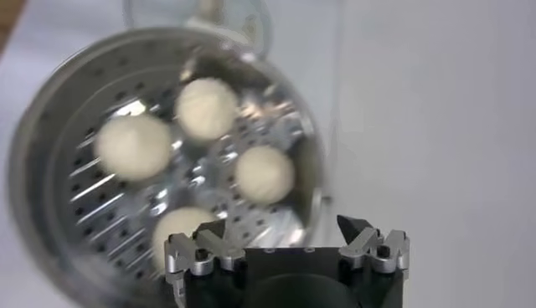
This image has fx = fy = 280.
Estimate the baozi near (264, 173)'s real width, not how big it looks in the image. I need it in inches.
2.9
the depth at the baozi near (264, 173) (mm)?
324
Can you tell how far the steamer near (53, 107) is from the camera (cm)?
25.7
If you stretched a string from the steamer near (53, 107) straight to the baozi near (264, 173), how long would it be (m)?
0.218
